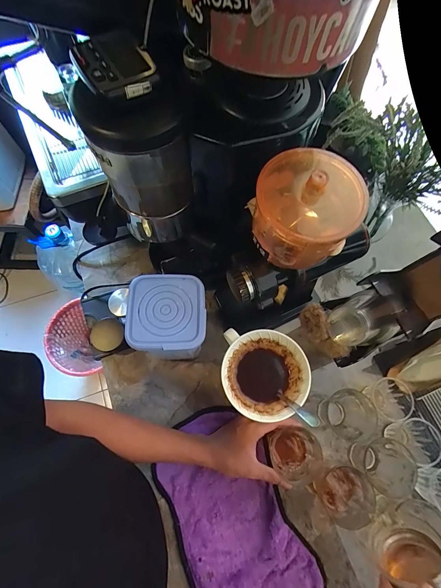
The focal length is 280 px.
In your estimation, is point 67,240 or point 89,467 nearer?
point 89,467

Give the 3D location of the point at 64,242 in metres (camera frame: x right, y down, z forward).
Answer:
(-0.625, -0.205, 1.137)

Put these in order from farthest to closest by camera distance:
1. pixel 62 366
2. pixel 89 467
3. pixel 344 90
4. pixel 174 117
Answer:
pixel 62 366 > pixel 344 90 > pixel 89 467 > pixel 174 117

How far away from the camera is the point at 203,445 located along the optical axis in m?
0.442

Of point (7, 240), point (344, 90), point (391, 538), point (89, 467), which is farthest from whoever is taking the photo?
point (7, 240)

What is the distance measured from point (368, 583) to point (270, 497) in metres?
0.189

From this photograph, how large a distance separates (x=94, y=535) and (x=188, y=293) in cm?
26.4

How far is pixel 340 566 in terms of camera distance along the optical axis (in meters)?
0.446

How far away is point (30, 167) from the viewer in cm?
114.7

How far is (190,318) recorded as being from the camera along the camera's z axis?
383 millimetres

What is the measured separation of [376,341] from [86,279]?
0.564 m

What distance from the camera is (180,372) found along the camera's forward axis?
0.538 meters

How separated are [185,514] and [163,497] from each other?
45 mm

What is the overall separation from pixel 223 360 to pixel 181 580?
36.2 cm

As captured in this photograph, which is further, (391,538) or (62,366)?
(62,366)

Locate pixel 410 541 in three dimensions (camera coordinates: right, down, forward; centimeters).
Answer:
(23.5, 30.5, 34.9)

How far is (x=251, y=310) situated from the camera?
561 mm

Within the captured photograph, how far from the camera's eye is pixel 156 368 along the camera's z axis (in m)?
0.539

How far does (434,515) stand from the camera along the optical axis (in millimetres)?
405

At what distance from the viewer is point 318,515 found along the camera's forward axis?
1.554 ft

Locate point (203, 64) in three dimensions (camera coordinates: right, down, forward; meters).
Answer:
(-0.018, -0.247, 0.305)

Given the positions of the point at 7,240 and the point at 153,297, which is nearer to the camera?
the point at 153,297

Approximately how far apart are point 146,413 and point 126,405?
0.135 ft
